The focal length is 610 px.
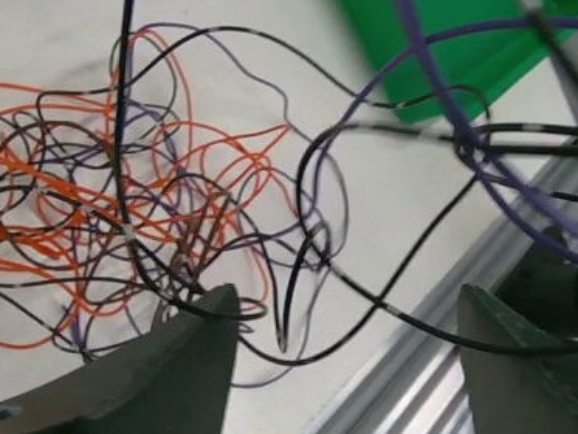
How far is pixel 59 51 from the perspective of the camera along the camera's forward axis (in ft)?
1.096

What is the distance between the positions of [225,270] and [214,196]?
45 mm

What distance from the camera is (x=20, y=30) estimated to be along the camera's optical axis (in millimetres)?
324

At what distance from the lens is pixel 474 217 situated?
528 mm

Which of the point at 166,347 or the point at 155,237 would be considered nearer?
the point at 166,347

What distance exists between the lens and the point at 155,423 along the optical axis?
0.233 ft

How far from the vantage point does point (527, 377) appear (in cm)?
8.8

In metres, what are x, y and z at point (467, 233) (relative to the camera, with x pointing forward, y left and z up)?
(0.517, -0.155, -0.014)

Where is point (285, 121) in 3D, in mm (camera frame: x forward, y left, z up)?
(418, 1, 65)

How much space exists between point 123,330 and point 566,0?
61.9cm

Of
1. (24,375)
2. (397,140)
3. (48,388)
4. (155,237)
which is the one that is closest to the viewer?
(48,388)

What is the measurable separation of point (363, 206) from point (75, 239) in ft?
0.685

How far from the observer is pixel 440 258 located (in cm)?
48.9

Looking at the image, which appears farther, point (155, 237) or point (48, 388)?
point (155, 237)

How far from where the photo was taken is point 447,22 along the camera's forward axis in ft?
1.807

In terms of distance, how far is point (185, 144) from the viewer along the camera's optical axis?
369 mm

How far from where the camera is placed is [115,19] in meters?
0.356

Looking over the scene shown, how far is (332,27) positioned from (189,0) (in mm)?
119

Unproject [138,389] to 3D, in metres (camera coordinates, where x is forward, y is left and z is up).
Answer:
(0.086, 0.021, -0.024)

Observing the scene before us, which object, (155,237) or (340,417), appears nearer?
(155,237)

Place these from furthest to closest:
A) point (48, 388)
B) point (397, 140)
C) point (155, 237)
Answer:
point (397, 140)
point (155, 237)
point (48, 388)

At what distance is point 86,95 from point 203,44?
8.7cm

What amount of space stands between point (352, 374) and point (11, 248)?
0.227 metres
